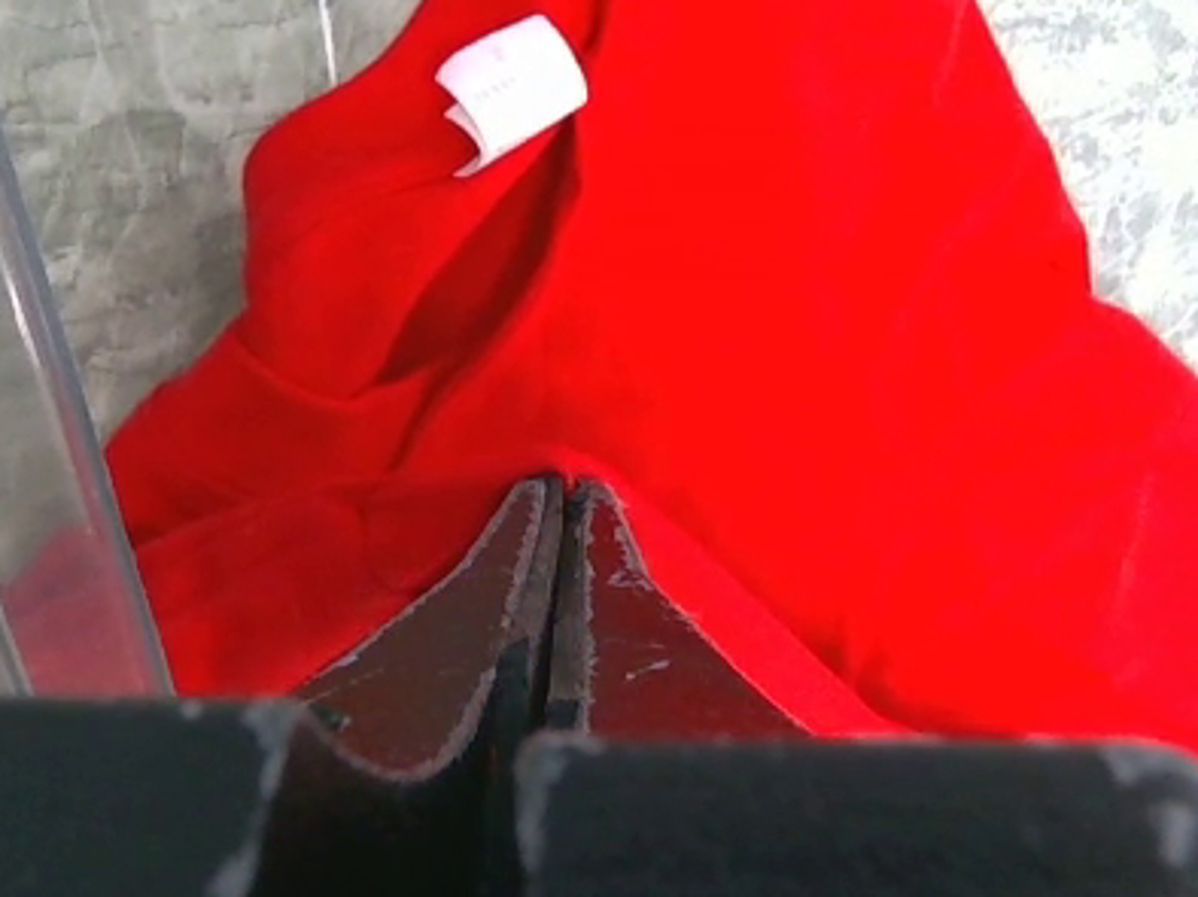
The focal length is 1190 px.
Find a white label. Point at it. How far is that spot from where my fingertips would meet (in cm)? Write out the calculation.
Where the fingertips would meet: pixel (571, 505), depth ≈ 14.9 cm
White label: pixel (512, 83), depth ≈ 21.0 cm
Forward = object depth - fingertip depth = 21.0 - 14.9 = 6.1 cm
Right of the fingertips ≈ -1.3 cm
Down from the fingertips ≈ -6.7 cm
Distance = sqrt(forward^2 + right^2 + down^2) = sqrt(6.1^2 + (-1.3)^2 + (-6.7)^2) = 9.2 cm
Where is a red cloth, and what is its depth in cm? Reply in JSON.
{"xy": [776, 296], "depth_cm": 27.2}
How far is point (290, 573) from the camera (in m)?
0.216
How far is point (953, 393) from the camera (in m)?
0.315
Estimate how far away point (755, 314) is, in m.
0.270
